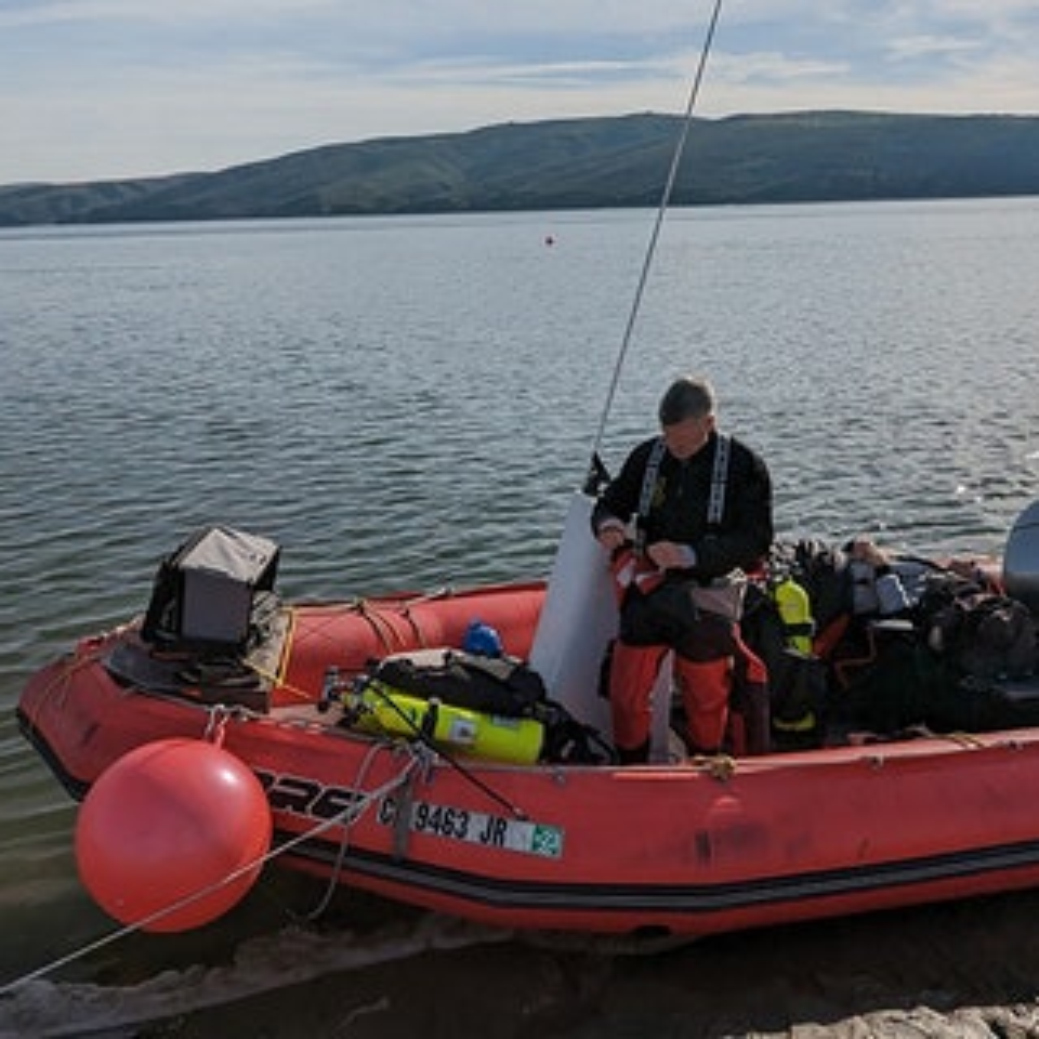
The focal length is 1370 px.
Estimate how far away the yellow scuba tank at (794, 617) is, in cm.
584.0
